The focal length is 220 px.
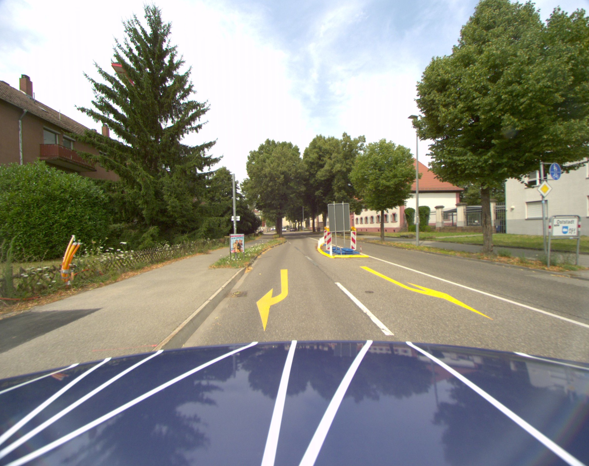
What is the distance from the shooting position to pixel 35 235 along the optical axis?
9.97m

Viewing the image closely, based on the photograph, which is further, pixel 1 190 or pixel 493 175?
pixel 1 190

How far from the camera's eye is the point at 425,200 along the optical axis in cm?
3824

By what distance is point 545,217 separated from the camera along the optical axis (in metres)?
18.0

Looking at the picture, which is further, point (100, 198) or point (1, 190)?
point (100, 198)

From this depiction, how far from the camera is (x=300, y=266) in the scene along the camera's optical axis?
948cm

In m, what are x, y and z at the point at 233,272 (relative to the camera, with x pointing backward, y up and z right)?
(-8.24, -1.44, -2.26)

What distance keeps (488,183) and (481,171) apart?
21.8 inches

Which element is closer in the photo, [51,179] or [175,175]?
[51,179]

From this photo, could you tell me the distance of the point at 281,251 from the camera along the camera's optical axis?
620 inches

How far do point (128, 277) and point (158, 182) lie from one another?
30.7ft

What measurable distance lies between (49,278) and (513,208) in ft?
98.0

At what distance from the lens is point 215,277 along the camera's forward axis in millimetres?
7386

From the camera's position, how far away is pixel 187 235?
54.9 feet

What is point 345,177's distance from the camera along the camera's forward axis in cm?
2927

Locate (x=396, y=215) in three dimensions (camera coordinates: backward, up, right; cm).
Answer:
(-3967, 316, 1825)

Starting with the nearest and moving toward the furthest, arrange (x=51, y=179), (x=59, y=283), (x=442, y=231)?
(x=59, y=283) < (x=51, y=179) < (x=442, y=231)

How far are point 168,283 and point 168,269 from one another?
2.75 metres

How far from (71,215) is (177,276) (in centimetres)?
799

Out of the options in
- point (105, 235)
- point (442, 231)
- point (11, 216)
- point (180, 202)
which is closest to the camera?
point (11, 216)

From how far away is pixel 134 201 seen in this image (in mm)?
14808

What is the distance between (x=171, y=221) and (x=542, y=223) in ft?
94.8

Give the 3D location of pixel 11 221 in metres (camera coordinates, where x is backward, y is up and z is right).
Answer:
(-9.62, 0.49, -12.20)
